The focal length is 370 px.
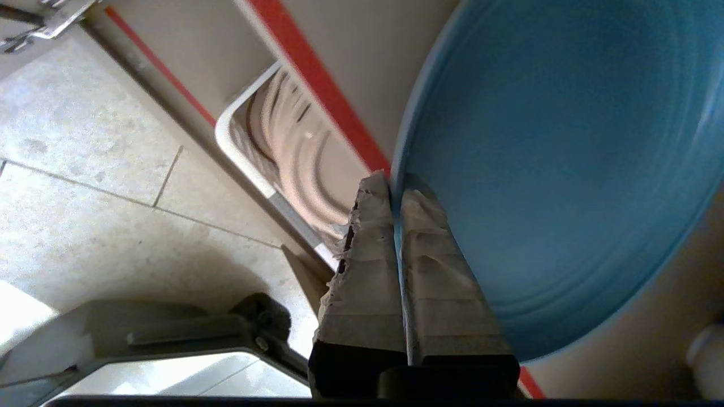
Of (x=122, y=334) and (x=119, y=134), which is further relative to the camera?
(x=119, y=134)

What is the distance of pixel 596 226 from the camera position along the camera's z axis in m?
0.214

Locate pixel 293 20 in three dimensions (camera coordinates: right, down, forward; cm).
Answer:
(-2.2, -6.2, 11.7)

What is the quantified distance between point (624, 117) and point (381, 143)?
0.147 meters

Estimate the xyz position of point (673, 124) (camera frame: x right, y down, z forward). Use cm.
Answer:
(16.9, -4.7, 19.6)

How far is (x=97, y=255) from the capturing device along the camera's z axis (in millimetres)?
560

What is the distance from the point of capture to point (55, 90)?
470 mm

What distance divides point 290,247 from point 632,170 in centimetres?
46.2

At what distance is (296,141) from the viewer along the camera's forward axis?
24.0cm

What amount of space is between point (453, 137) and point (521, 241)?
8.1cm

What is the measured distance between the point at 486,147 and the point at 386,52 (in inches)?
2.80

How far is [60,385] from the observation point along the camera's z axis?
1.287ft

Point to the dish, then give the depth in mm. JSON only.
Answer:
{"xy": [559, 169], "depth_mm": 199}

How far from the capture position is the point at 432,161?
0.164 meters

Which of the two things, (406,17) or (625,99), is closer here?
(406,17)

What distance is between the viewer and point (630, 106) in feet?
0.638

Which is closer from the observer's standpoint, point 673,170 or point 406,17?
point 406,17

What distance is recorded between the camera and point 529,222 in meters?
0.204
